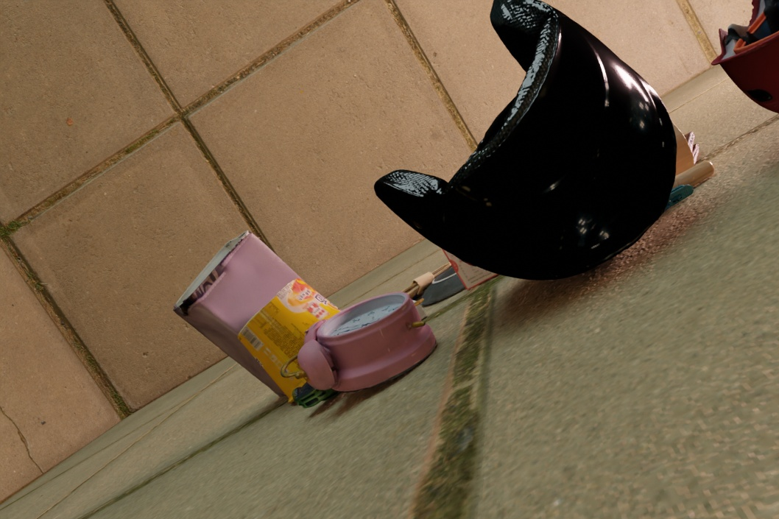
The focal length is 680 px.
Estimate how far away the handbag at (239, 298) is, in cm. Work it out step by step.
Edges: (174, 306), (284, 396)
True size ≈ 20.2 cm
Apparent size = √((284 - 174)² + (396 - 306)²) = 142 px
Distance from the camera = focal length · true size / apparent size = 680 · 20.2 / 142 = 96.7 cm
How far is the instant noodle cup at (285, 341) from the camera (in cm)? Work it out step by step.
Edges: (264, 306), (333, 393)
True size ≈ 14.4 cm
Apparent size = √((333 - 264)² + (393 - 306)²) = 111 px
Distance from the camera = focal length · true size / apparent size = 680 · 14.4 / 111 = 88.2 cm
